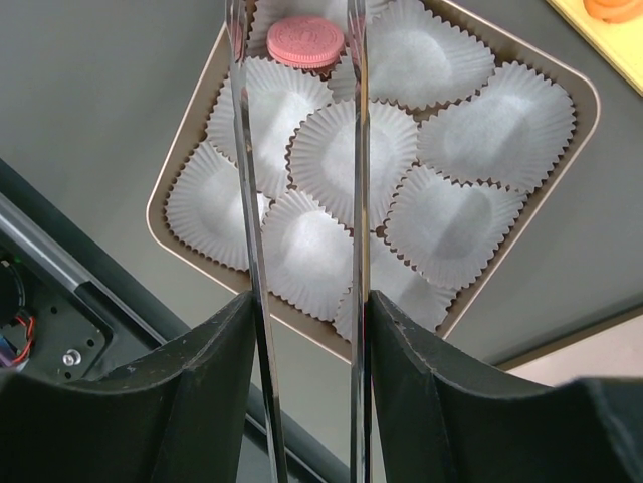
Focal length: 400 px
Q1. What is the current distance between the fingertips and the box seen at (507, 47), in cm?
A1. 16.1 cm

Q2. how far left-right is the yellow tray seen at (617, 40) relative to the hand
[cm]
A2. 16.6 cm right

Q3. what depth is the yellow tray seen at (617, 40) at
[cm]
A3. 21.3 cm

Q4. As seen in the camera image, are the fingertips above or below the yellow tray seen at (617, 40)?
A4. below

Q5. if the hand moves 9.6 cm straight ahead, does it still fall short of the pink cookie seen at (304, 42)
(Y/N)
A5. Y

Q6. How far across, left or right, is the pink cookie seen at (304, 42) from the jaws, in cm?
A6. 0.5 cm left

